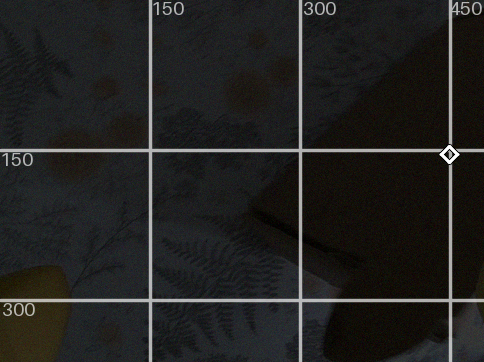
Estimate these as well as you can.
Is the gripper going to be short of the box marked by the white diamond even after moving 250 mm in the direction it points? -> no
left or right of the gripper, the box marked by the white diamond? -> From the hand's current position, the box marked by the white diamond is to the right.
